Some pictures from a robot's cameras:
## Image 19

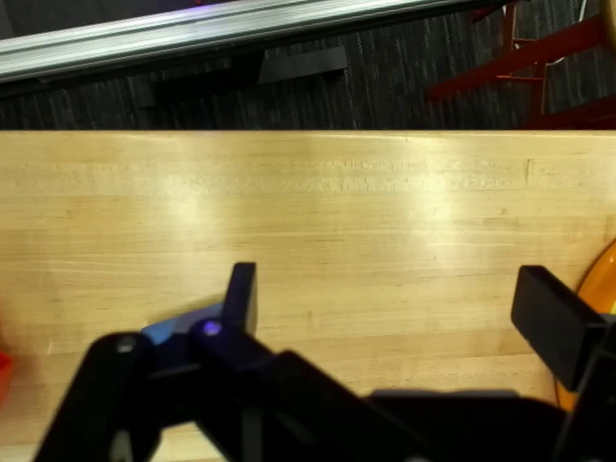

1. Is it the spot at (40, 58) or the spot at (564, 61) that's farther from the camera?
The spot at (564, 61)
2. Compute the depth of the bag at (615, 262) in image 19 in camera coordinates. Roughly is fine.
0.43 m
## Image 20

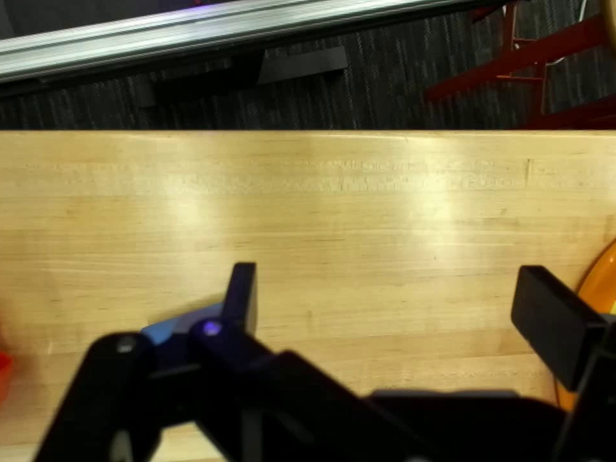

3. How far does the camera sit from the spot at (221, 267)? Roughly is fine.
0.41 m
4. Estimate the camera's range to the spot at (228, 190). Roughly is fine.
0.40 m
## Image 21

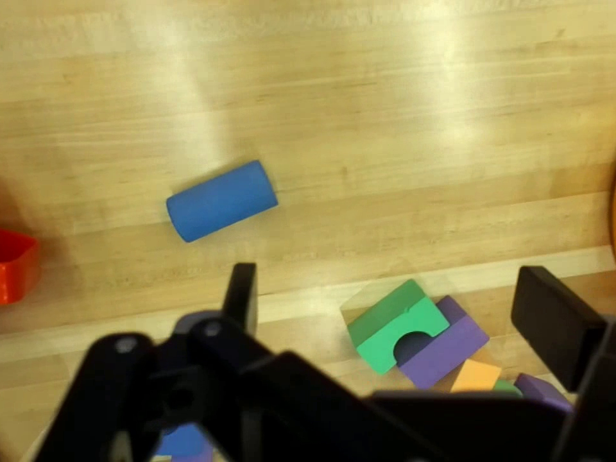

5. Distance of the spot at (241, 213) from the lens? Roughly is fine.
0.34 m
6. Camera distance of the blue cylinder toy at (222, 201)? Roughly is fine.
0.34 m
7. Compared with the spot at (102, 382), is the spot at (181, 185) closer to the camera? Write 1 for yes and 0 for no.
0
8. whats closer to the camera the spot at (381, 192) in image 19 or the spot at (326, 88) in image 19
The spot at (381, 192) in image 19
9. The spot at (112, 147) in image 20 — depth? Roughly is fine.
0.39 m
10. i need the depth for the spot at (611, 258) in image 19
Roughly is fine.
0.43 m
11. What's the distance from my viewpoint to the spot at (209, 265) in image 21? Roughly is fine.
0.39 m
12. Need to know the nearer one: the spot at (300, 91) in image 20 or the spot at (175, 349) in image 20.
The spot at (175, 349) in image 20
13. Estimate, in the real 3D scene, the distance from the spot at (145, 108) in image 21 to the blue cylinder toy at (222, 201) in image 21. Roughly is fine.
0.09 m
